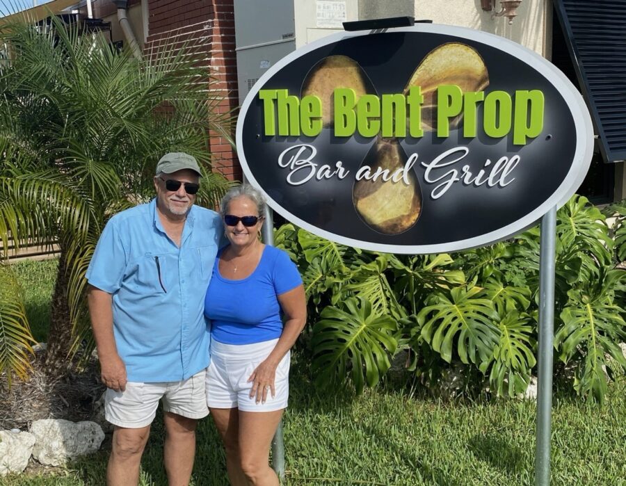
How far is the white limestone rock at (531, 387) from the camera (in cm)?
471.5
